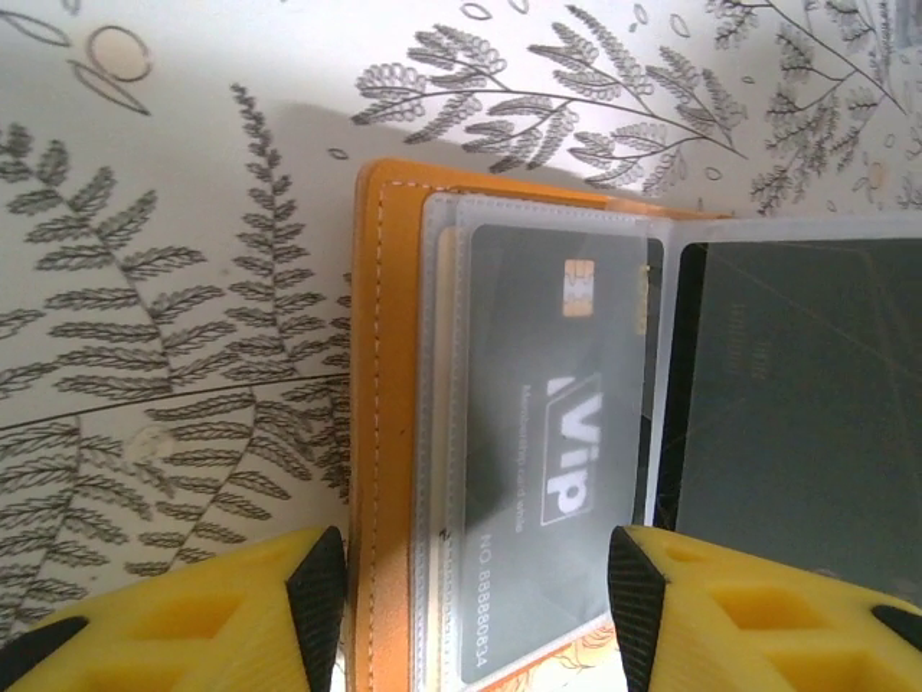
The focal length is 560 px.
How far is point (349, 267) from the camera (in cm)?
10.2
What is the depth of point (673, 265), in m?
0.120
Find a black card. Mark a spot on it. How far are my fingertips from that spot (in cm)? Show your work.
Where the fingertips would meet: pixel (476, 552), depth ~ 9.4 cm
Black card: pixel (555, 356), depth ~ 10.4 cm
Ahead = object depth - fingertip depth = 10.4 - 9.4 = 1.0 cm
Right of the fingertips ~ 1.5 cm
Down from the fingertips ~ -3.3 cm
Total distance = sqrt(ahead**2 + right**2 + down**2) = sqrt(1.0**2 + 1.5**2 + (-3.3)**2) = 3.8 cm
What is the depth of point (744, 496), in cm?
11.1
